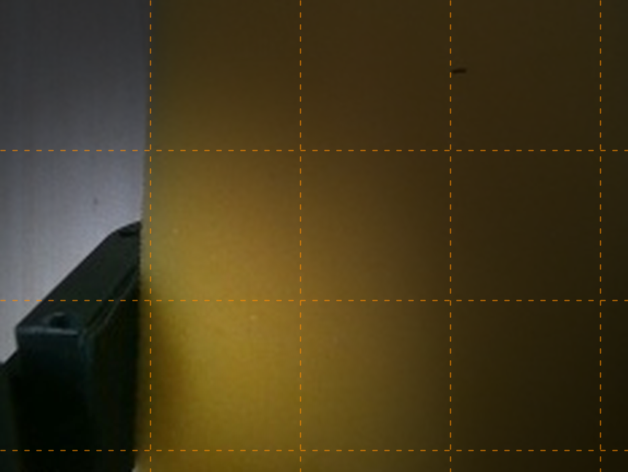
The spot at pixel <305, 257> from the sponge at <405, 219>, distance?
Approximately 1.4 cm
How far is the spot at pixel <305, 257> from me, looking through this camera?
Approximately 7.5 cm
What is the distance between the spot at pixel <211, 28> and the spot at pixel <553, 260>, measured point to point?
Approximately 5.3 cm
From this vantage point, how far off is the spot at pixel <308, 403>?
Approximately 7.4 cm
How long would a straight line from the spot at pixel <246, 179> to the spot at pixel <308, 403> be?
Approximately 2.9 cm
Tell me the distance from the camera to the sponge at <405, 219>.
Approximately 7.5 cm
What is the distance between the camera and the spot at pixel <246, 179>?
Approximately 7.5 cm
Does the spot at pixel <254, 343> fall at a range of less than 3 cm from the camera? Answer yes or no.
No
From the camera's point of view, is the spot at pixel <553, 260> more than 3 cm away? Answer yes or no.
Yes
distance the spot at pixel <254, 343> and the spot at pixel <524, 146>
Approximately 4.2 cm
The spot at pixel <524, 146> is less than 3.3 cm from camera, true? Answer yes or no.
No
